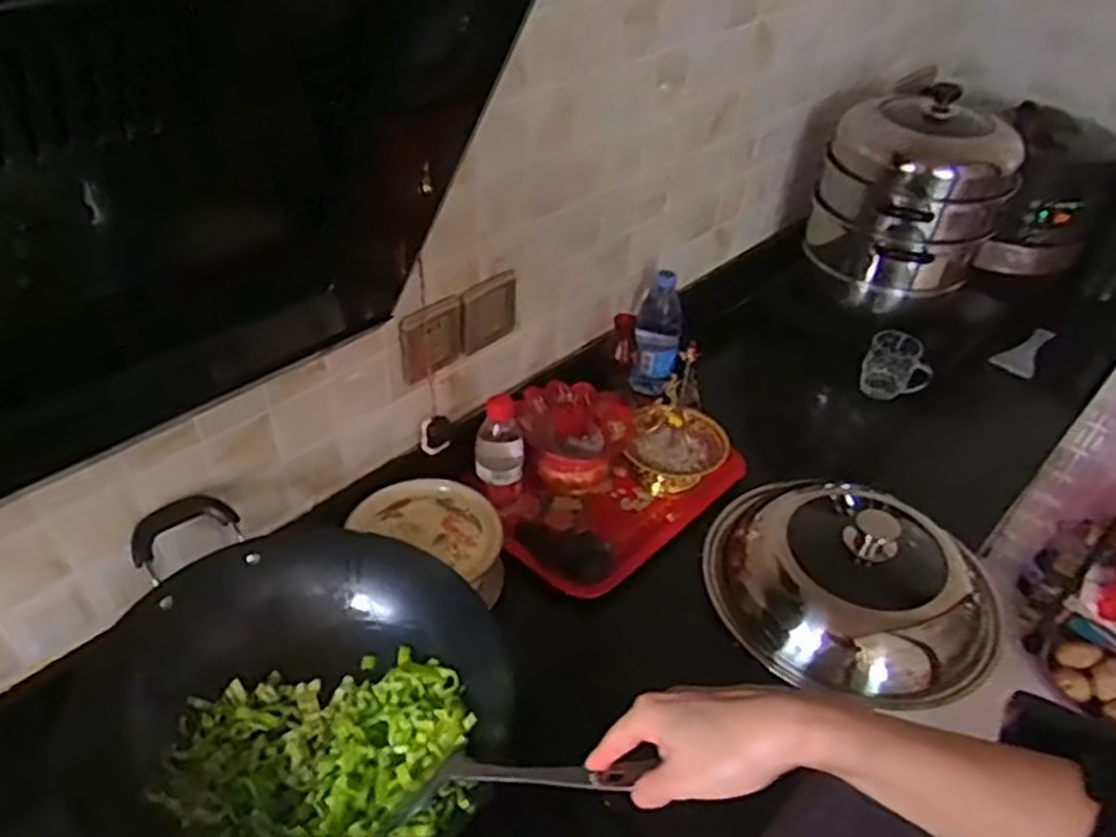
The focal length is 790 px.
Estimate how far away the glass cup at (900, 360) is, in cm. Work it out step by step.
Edge pixels: (859, 374), (934, 374)
True size ≈ 12.3 cm
Apparent size = 934 - 859 = 75 px
Depth = focal length × true size / apparent size = 790 × 12.3 / 75 = 129.6 cm
